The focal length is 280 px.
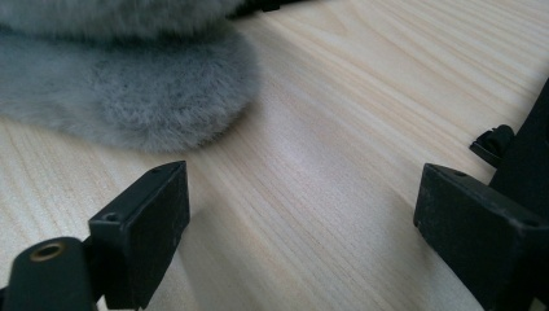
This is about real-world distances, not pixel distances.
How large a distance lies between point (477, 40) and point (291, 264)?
150 millimetres

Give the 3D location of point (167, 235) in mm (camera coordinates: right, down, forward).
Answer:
(-27, 20, 70)

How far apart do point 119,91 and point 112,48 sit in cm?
2.6

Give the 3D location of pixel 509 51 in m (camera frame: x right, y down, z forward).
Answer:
(0.121, -0.054, 0.144)

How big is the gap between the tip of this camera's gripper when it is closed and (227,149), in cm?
3.0

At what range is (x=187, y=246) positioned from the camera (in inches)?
3.98

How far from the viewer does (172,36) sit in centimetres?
13.1

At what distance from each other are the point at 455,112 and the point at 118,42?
15.8 centimetres

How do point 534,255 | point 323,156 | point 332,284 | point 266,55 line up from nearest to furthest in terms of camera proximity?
point 534,255 → point 332,284 → point 323,156 → point 266,55

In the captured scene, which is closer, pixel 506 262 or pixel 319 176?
pixel 506 262

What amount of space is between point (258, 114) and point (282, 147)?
0.020 meters

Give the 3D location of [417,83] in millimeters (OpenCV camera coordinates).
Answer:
(69, -35, 135)

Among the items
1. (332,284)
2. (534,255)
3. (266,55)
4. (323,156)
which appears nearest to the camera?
(534,255)

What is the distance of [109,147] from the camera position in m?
0.118

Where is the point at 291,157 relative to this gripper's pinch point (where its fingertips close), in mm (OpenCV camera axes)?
(-1, -6, 4)

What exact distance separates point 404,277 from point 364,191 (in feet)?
0.108

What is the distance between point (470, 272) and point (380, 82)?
93mm

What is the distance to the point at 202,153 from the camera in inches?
4.64

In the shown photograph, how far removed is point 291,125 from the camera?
123 millimetres

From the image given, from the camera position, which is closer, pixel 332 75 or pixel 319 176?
pixel 319 176

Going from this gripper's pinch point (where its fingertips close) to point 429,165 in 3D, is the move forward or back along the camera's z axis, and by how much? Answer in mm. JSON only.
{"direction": "back", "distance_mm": 28}

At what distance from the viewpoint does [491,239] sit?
61 mm

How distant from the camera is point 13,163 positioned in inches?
4.48

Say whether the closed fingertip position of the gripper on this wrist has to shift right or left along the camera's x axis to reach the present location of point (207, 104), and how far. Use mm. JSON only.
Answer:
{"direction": "left", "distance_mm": 37}

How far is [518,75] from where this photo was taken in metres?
0.136

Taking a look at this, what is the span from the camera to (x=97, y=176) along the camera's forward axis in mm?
111
